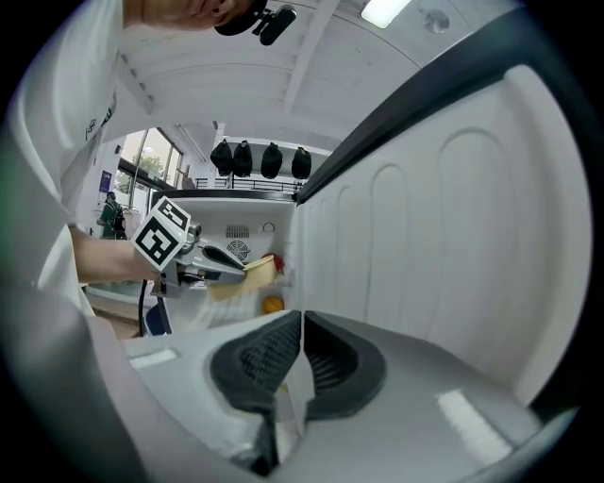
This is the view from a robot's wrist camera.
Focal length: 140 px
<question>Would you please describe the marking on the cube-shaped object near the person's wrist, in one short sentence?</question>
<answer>It has black-and-white square marker patterns on its faces.</answer>
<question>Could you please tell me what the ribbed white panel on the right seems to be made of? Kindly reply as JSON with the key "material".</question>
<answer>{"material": "plastic"}</answer>
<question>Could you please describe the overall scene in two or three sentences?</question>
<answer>A fisheye view looks past a dark-tipped gripper into an open white compartment, where a person on the left is using another gripper to hold something pale yellow. Small red and orange items are inside the compartment. Behind it is a bright room with a white ceiling, windows and a row of dark hanging shapes.</answer>
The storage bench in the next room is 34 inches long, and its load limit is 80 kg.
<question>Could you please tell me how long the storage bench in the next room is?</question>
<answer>The storage bench is 34 inches long.</answer>
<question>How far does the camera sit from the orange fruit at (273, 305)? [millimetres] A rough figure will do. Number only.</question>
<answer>521</answer>
